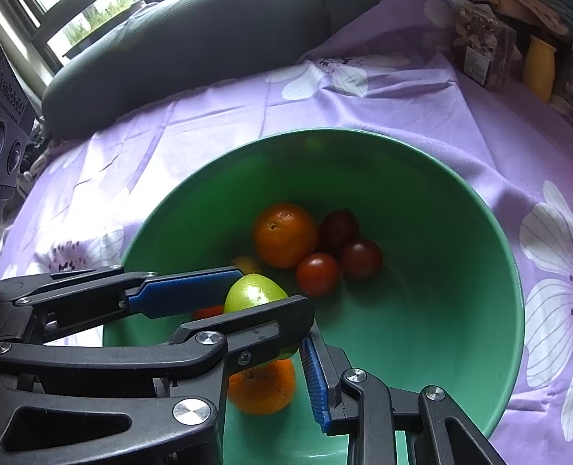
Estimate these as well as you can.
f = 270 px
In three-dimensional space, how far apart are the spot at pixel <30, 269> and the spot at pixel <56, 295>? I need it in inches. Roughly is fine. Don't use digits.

Twelve inches.

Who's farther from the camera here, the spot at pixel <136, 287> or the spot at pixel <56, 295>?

The spot at pixel <136, 287>.

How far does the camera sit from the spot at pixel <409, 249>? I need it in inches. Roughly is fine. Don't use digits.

Six inches.

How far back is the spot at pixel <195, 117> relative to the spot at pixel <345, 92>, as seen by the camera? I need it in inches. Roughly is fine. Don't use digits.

Three inches.

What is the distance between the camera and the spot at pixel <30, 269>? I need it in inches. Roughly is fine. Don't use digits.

Nine inches.

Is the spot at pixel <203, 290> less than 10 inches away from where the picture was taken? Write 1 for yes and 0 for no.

1

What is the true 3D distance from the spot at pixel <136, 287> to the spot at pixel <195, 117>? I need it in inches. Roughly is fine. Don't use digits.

Thirteen inches.

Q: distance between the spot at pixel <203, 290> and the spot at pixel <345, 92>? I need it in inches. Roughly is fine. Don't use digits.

Eleven inches.

